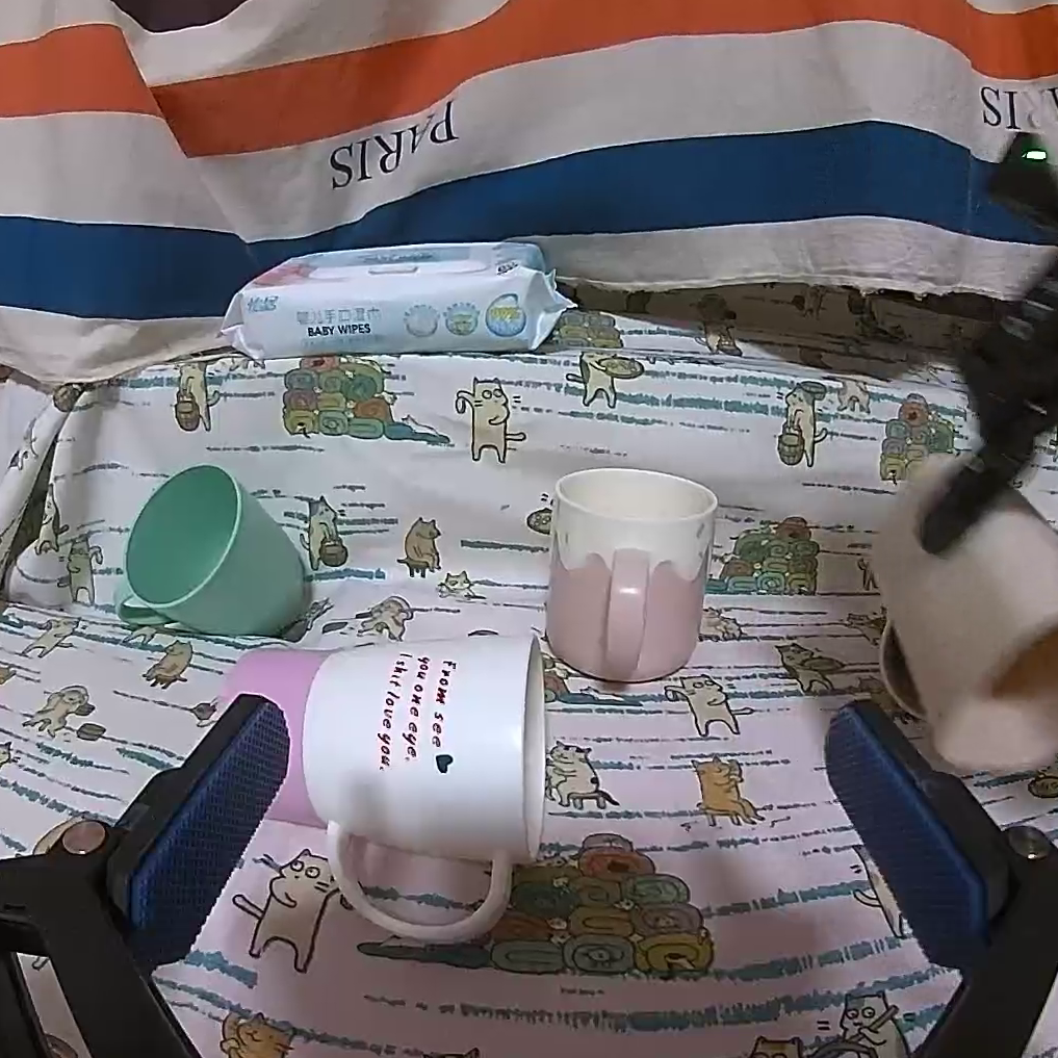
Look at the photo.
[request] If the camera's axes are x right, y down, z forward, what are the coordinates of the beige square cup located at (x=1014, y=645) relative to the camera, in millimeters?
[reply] 138, 39, 153
